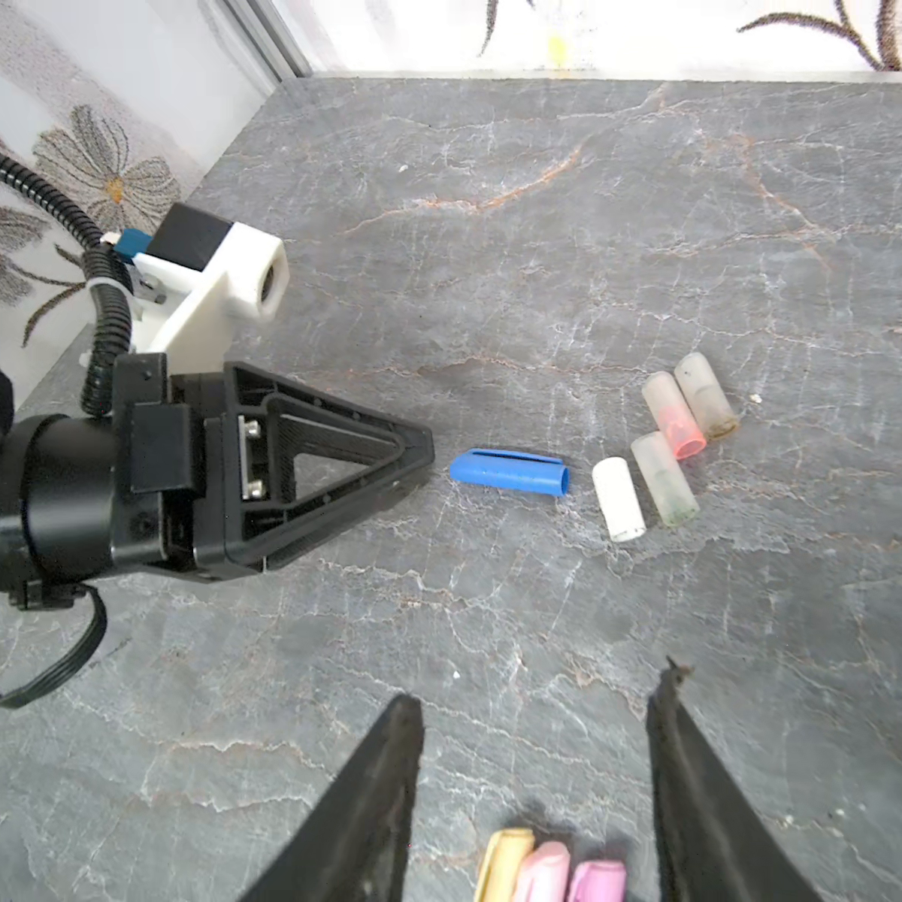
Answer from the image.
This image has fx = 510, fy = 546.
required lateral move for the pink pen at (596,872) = right
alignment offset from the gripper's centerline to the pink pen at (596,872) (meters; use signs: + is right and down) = (0.024, 0.108)
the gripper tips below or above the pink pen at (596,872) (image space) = above
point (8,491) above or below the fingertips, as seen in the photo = above
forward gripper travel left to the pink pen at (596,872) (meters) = 0.029
